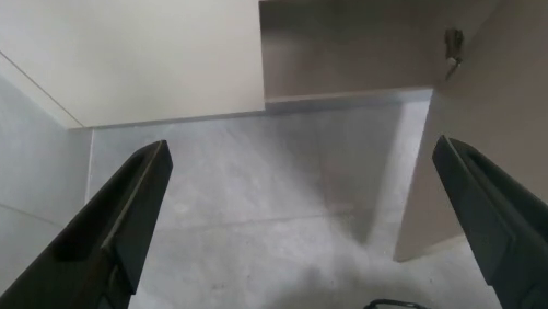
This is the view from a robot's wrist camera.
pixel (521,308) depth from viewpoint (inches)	3
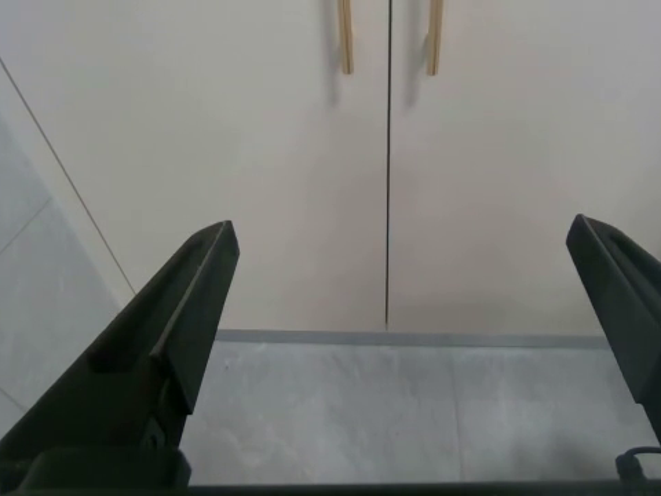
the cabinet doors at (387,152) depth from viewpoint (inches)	20
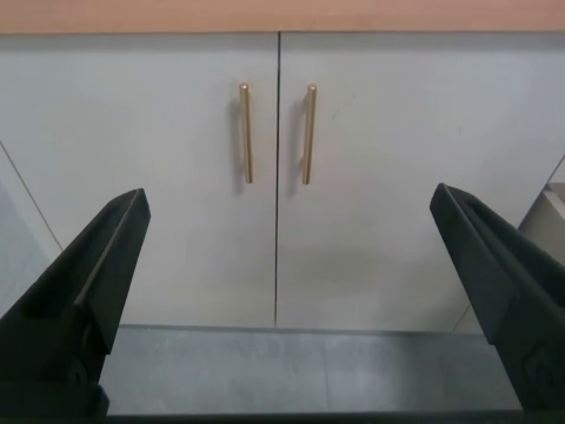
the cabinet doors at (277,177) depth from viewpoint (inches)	22
